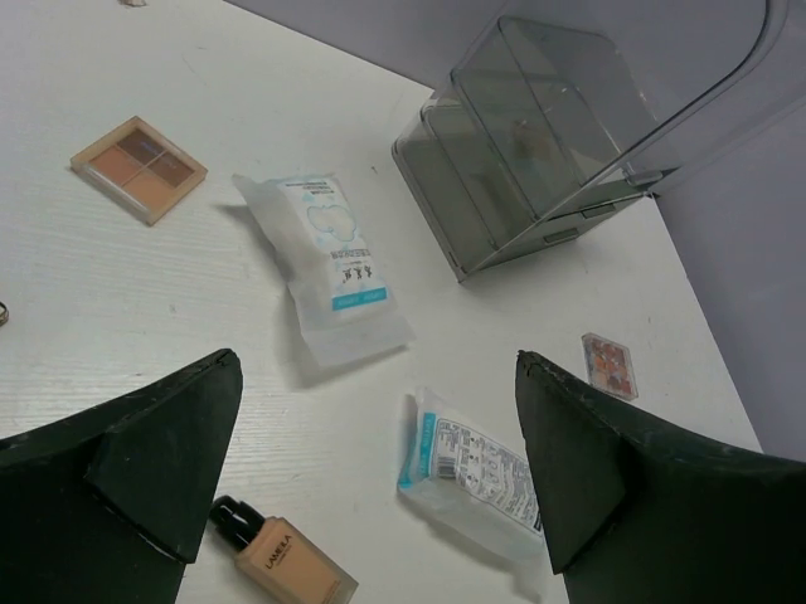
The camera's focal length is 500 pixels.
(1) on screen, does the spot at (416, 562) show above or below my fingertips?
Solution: Below
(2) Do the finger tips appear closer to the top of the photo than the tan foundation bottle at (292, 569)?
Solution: Yes
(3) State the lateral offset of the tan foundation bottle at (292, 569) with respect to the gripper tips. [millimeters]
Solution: 53 millimeters left
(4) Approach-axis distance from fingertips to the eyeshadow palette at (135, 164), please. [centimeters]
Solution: 23.2 centimeters
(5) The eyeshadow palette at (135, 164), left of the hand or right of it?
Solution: Left
